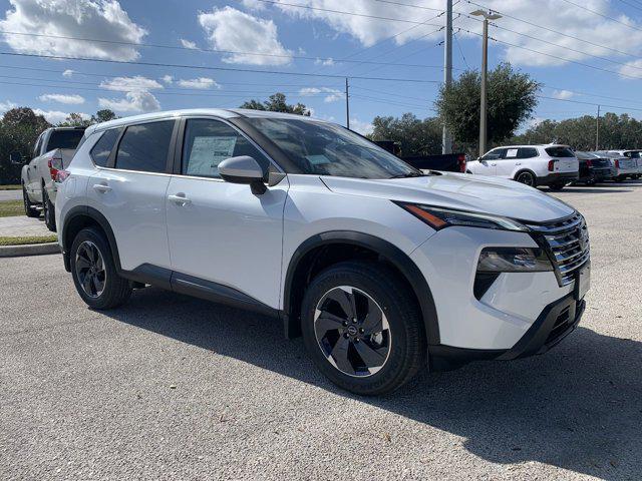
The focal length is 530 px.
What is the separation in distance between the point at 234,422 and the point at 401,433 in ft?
2.95

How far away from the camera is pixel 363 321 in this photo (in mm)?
3062

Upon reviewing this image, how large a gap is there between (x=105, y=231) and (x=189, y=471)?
9.02ft

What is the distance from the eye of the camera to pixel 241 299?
3.62 meters

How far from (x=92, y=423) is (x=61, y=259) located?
17.9ft

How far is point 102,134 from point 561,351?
4.34 m

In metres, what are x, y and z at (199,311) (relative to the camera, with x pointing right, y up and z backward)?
(-1.14, -0.66, -4.99)

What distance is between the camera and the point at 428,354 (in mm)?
2900

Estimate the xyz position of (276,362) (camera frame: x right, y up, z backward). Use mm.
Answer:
(-313, -856, -3746)

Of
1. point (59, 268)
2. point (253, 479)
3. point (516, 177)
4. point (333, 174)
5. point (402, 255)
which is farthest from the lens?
point (516, 177)

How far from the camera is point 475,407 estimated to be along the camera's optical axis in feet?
10.0

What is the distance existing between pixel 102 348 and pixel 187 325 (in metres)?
0.75

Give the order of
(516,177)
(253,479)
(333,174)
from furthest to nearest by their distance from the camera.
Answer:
(516,177)
(333,174)
(253,479)

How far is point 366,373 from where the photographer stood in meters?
3.12

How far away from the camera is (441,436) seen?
275cm

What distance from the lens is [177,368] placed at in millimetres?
3646

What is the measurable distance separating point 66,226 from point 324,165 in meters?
2.90

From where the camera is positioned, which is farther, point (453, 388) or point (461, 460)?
point (453, 388)

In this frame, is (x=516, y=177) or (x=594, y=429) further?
(x=516, y=177)

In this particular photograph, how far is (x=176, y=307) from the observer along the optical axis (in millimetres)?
5145

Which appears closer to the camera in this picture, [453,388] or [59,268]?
[453,388]

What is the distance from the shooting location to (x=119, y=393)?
10.7 feet

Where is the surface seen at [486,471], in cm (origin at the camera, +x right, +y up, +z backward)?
(75, -106, -244)
